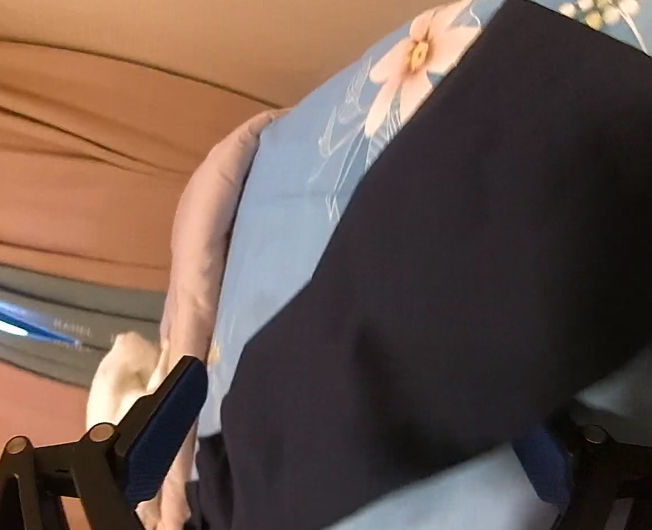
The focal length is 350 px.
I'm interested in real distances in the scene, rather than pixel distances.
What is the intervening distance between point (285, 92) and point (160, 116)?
0.446 meters

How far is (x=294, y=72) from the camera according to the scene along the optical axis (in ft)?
3.016

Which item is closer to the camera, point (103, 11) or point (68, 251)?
point (103, 11)

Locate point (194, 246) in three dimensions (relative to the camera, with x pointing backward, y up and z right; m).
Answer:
(-0.534, 0.029, -0.210)

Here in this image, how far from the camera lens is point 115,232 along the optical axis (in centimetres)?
105.3

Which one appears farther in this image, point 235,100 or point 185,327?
point 235,100

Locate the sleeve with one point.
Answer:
(462, 269)

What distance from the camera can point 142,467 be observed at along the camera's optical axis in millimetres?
67

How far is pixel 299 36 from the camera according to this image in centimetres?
74.3

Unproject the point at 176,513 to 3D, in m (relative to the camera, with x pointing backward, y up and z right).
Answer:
(-0.544, -0.510, -0.317)

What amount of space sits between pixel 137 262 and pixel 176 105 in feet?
1.836

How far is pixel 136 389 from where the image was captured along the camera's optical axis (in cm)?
58.0

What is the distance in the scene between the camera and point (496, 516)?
7.4cm

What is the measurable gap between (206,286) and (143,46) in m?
0.859

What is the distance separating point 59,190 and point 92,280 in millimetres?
337

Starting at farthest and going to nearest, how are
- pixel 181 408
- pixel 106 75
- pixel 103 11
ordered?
pixel 106 75 → pixel 103 11 → pixel 181 408

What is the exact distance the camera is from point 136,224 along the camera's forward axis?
108.3 centimetres

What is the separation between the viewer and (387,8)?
583mm
